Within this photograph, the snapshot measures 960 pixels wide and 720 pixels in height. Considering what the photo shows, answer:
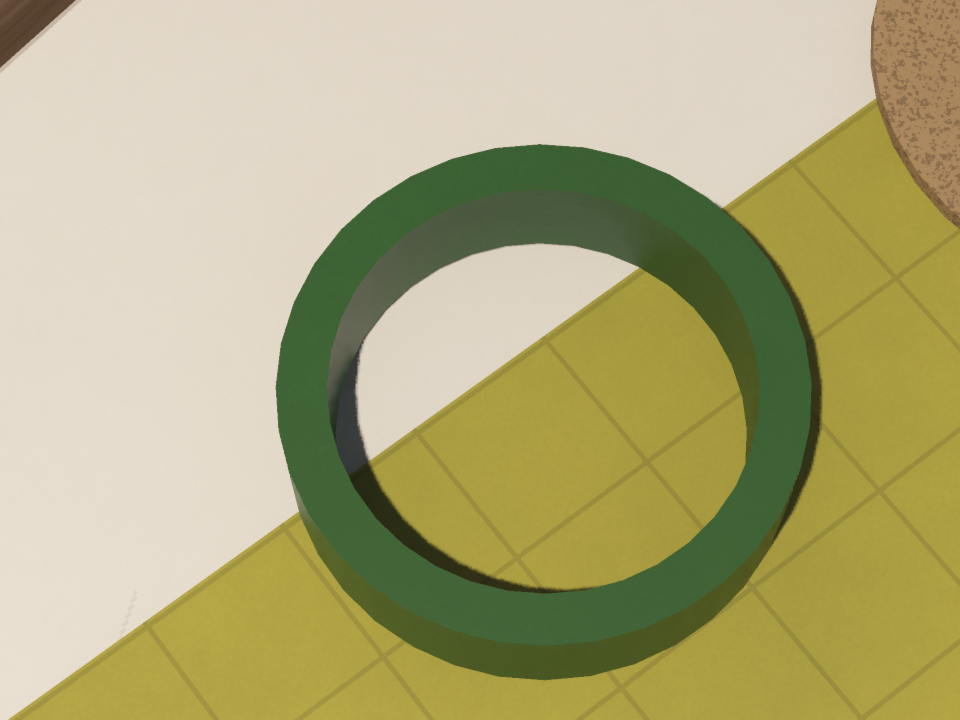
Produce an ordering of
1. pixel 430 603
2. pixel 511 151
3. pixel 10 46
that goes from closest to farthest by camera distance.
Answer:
pixel 430 603 → pixel 511 151 → pixel 10 46

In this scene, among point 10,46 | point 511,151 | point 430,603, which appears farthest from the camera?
point 10,46

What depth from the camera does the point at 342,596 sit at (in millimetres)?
438

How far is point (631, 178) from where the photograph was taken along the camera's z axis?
17.39 inches

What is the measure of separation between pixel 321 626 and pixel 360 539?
0.03 m

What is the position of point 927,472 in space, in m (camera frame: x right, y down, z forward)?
(0.082, 0.021, 0.446)

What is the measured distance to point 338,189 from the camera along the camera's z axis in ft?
1.54

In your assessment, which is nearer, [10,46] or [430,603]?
[430,603]

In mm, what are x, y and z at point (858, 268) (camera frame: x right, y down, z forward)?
(72, -17, 461)

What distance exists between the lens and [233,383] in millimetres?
455

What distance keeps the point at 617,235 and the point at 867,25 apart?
0.07 m

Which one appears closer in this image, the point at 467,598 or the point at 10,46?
the point at 467,598

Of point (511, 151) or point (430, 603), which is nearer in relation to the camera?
point (430, 603)

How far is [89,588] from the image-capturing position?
44.0 centimetres

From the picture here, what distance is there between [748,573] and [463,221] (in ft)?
0.27

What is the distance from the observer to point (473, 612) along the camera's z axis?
41.2cm

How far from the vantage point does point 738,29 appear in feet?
1.58

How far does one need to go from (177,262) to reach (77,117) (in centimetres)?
3.7

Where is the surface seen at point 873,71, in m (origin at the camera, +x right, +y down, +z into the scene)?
(0.077, -0.056, 0.474)

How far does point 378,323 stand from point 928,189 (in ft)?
0.35

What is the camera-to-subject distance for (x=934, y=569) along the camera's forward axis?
439 mm

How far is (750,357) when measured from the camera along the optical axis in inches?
17.12
